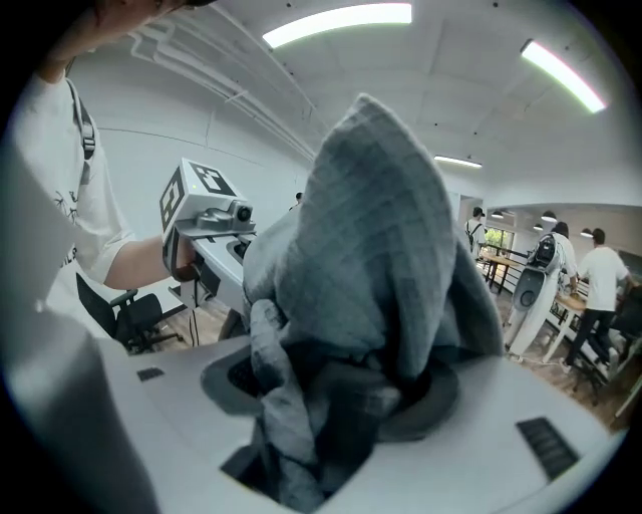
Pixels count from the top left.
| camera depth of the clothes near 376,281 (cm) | 6 |
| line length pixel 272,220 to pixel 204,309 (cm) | 230 |
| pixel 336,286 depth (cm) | 6 |
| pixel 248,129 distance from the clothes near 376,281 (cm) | 343 |
